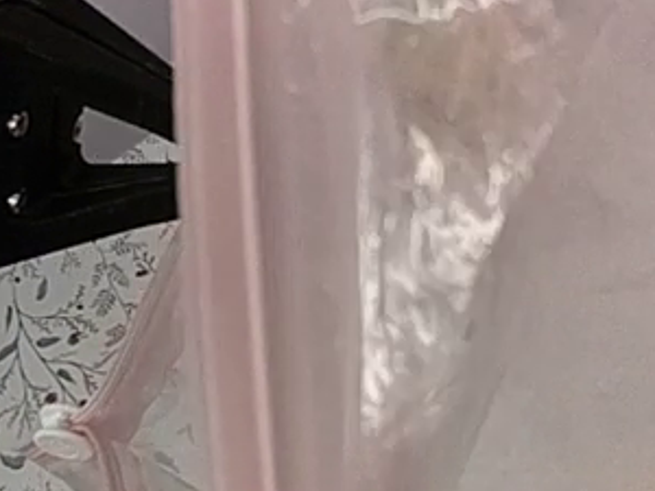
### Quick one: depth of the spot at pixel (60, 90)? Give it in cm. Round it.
Somewhere near 16 cm.

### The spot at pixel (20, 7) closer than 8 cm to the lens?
No

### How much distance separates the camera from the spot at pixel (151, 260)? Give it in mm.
It's roughly 625 mm from the lens.

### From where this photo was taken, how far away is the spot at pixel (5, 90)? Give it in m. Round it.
It's 0.16 m away.

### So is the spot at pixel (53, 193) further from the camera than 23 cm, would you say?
No

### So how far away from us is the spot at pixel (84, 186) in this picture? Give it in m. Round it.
Its depth is about 0.19 m.

